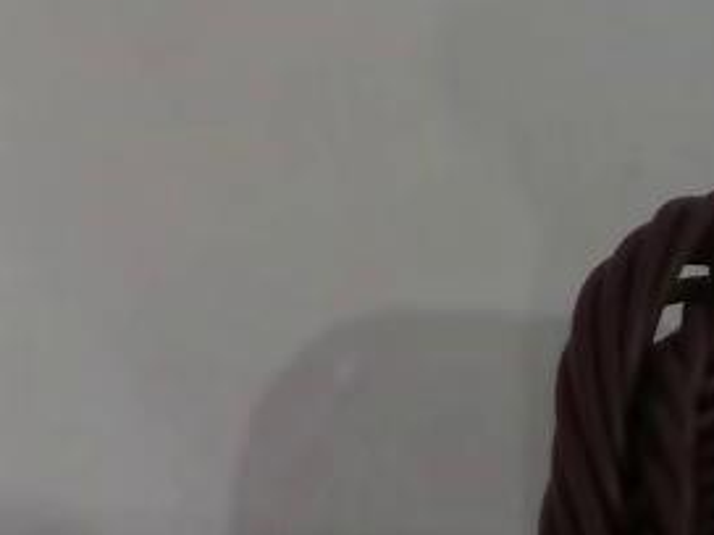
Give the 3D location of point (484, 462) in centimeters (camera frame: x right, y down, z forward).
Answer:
(2.2, 3.5, 29.2)

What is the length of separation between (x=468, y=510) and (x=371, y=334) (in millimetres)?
37

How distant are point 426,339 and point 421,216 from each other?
0.086ft

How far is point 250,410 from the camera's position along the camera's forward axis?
0.963 ft

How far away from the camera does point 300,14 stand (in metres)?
0.331

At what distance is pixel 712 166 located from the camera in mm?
320

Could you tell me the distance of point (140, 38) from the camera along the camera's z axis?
325 mm

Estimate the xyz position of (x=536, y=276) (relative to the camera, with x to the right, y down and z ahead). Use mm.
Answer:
(34, 2, 308)

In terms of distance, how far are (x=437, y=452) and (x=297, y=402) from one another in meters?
0.026

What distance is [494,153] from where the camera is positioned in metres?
0.321

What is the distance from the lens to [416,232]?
0.312 m

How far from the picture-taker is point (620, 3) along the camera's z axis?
1.106ft

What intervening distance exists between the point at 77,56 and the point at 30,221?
39 mm

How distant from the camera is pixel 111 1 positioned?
0.328m

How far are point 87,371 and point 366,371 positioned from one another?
51 millimetres

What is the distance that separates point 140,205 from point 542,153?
8.1 centimetres

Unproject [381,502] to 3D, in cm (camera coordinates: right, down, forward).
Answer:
(0.4, 4.1, 28.7)

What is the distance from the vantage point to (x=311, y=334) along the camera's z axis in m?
0.301
